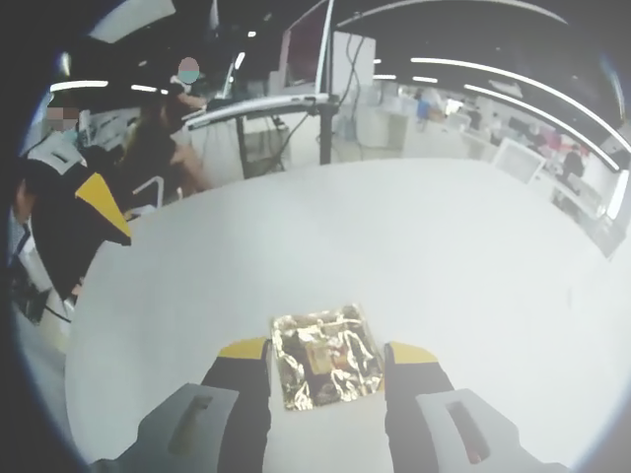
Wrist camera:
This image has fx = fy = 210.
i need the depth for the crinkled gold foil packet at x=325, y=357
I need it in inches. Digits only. 4.5
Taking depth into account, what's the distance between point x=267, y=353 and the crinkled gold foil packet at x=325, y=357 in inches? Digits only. 1.6
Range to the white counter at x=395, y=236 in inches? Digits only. 8.2
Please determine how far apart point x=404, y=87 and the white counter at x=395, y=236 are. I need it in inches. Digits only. 162.3
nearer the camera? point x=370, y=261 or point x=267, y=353 point x=267, y=353
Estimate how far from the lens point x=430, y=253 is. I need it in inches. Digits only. 7.5
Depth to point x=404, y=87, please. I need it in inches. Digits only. 111.2
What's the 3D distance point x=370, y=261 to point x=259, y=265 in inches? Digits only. 3.8
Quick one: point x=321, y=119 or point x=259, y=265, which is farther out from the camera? point x=321, y=119
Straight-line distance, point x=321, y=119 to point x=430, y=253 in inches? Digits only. 18.3
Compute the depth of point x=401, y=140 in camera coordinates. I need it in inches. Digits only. 106.0
